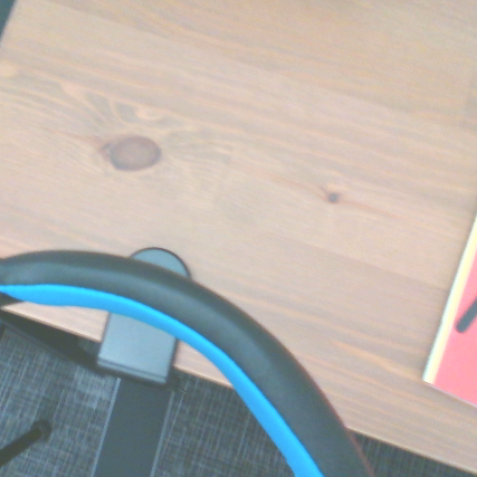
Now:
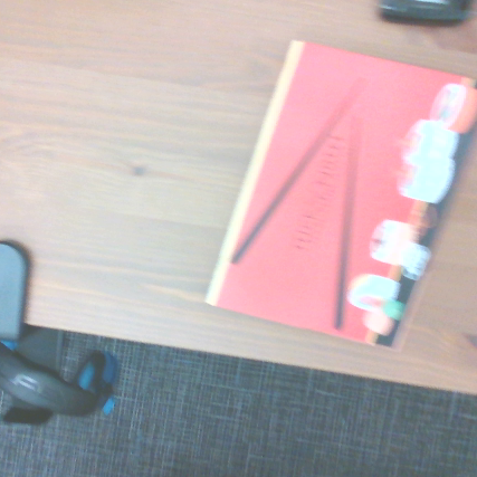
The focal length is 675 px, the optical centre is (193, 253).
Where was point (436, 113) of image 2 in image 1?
out of view
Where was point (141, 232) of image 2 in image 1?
[333, 276]
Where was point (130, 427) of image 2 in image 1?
out of view
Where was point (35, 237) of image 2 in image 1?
[199, 255]
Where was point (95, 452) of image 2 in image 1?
out of view
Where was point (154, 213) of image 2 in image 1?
[354, 256]
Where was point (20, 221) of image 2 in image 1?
[185, 235]
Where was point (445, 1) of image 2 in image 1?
out of view
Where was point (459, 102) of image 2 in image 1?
out of view
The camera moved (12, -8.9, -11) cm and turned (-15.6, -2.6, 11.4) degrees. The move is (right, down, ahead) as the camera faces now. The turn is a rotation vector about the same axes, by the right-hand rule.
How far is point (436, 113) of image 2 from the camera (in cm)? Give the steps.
In image 1: out of view, so can't triangulate
Depth by eye: about 43.6 cm
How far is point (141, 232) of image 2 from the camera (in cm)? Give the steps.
In image 1: (333, 276)
Lens distortion: small
Corrected for the turn = (333, 276) rotated by (15.6, 2.6, -11.4) degrees = (354, 56)
Disparity in x = 354 - 141 = 213 px
Pixels from centre = 354 - 193 = 161 px
Depth = (focal length * move right - pixels from centre * move ahead) / disparity = (675 * 12 - 161 * (-11)) / 213 = (8100 - (-1771)) / 213 = 9871 / 213 = 46.3 cm
